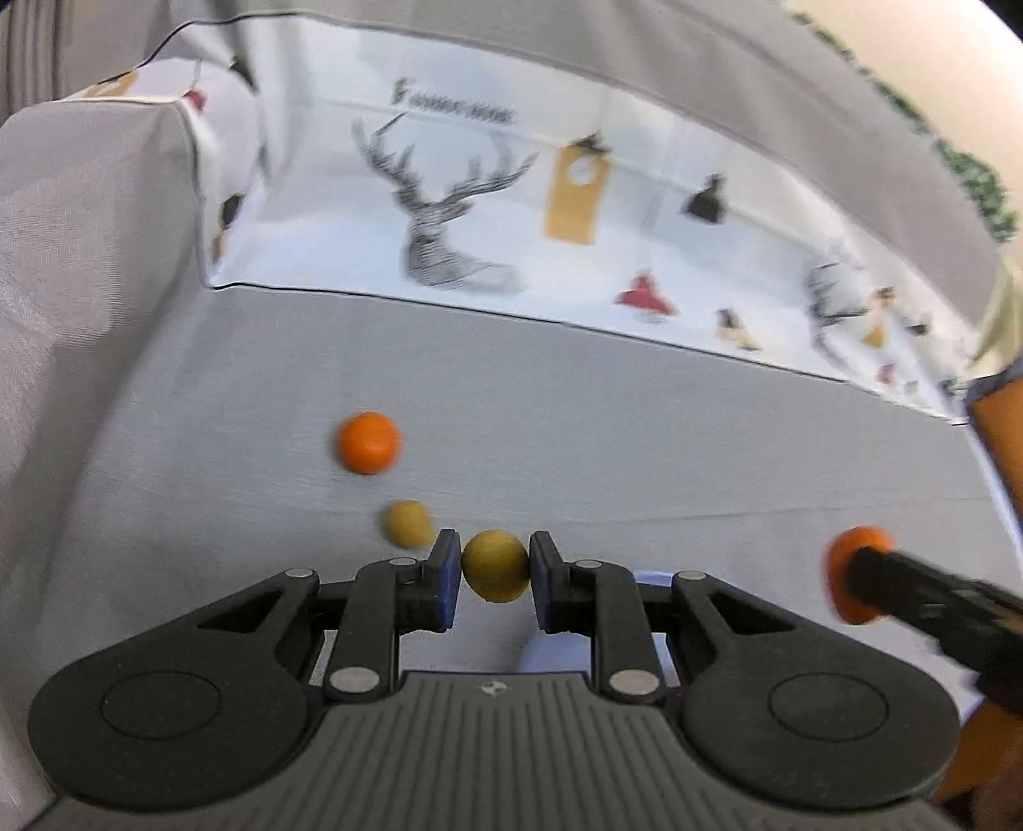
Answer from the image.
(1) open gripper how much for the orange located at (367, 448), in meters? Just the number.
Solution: 0.041
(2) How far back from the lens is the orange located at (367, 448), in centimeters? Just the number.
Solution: 28.5
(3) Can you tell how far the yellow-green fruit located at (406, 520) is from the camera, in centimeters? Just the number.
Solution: 26.8
